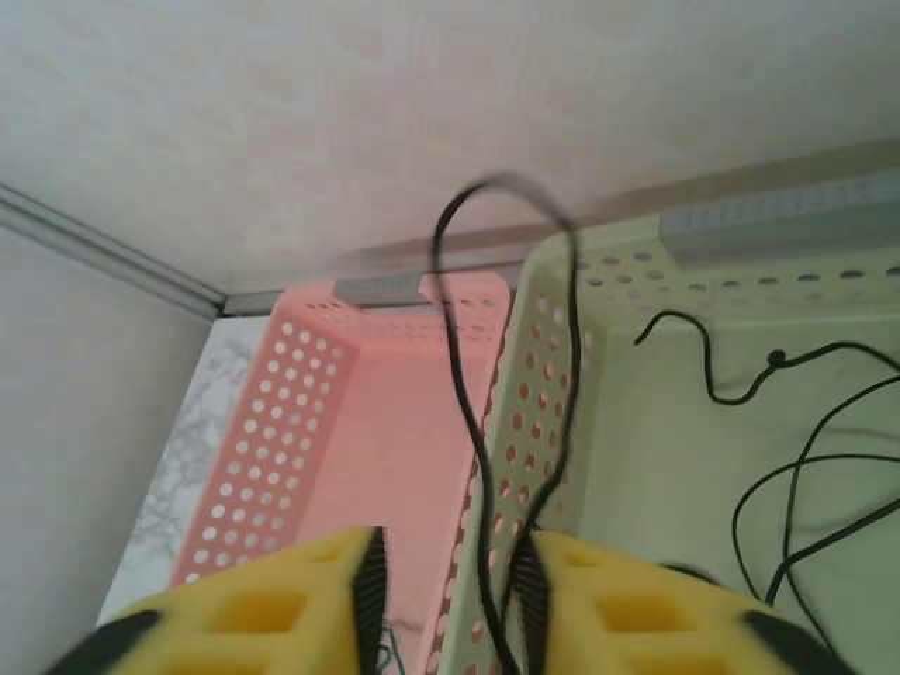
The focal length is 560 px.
Is a left pan the correct fix for the pale green basket at pixel <664, 460> being off-centre? Format: JSON
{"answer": "no"}
Swinging the camera left or right would put the pale green basket at pixel <664, 460> closer to the centre of view. Which is it? Format: JSON
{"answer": "right"}
